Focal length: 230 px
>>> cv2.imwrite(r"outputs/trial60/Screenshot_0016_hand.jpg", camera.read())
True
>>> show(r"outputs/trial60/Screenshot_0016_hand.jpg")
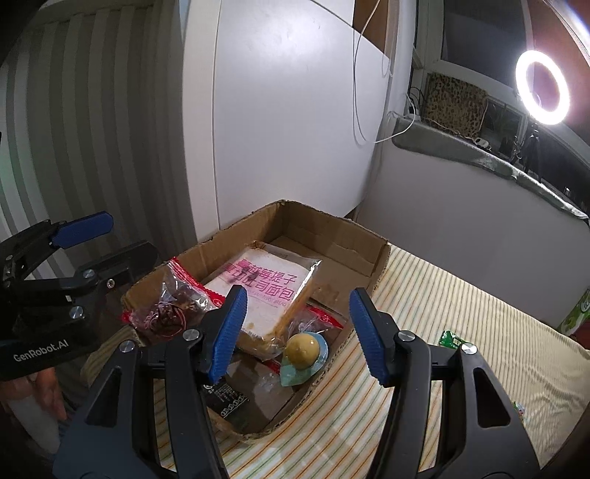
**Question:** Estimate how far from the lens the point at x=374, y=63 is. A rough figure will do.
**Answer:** Approx. 0.44 meters

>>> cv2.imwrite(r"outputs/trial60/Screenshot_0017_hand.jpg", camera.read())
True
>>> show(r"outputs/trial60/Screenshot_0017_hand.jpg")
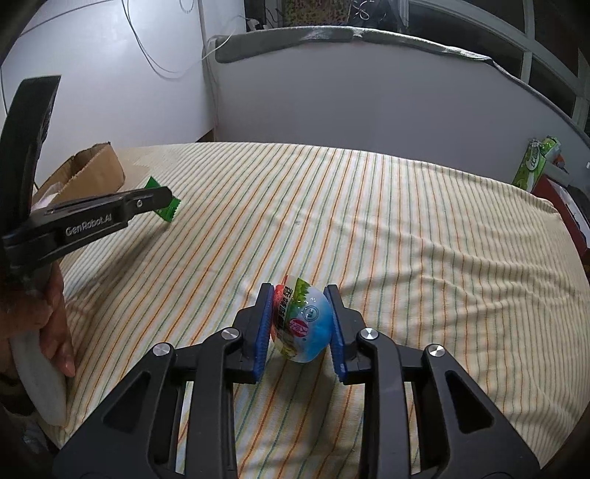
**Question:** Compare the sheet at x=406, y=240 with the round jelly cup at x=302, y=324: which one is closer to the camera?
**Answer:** The round jelly cup

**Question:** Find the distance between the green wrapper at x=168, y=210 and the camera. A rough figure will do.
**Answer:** Approx. 0.18 meters

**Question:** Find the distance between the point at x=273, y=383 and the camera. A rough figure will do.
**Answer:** Approx. 0.10 meters

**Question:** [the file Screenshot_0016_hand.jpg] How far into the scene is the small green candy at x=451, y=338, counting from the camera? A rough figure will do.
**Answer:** Approx. 0.21 meters

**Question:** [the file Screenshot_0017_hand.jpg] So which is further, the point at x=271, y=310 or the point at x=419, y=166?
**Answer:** The point at x=419, y=166

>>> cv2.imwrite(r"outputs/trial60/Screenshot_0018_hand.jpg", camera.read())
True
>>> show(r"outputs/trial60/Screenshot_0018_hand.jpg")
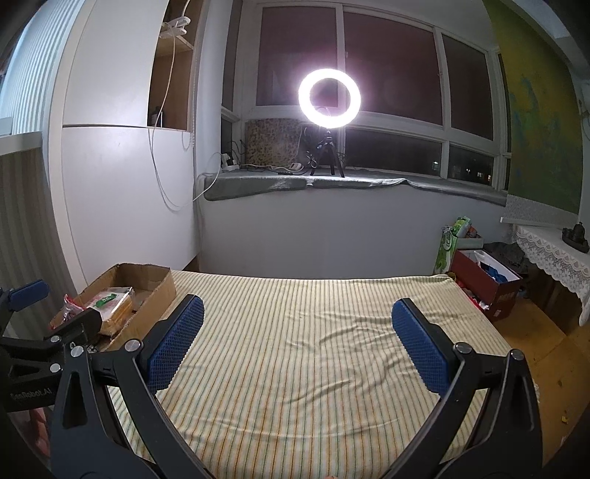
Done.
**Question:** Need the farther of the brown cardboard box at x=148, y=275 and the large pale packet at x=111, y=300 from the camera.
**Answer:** The brown cardboard box

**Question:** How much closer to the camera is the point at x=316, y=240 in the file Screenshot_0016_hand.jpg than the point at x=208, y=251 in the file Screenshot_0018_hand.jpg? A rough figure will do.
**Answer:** 0.63 meters

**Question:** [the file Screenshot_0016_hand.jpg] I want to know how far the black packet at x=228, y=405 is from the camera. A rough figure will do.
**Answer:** Approx. 0.14 meters

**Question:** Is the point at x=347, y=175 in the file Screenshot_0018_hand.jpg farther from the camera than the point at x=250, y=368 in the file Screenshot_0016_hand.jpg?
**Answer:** Yes

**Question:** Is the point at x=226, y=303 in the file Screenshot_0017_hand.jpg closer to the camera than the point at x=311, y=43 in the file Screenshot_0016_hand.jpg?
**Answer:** Yes

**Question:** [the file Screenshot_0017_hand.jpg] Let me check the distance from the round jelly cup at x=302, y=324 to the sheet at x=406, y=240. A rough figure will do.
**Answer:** Approx. 0.11 meters

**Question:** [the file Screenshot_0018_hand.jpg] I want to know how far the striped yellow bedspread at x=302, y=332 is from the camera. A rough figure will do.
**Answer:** Approx. 0.35 meters

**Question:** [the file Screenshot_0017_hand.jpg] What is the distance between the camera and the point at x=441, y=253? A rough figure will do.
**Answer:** Approx. 0.14 meters

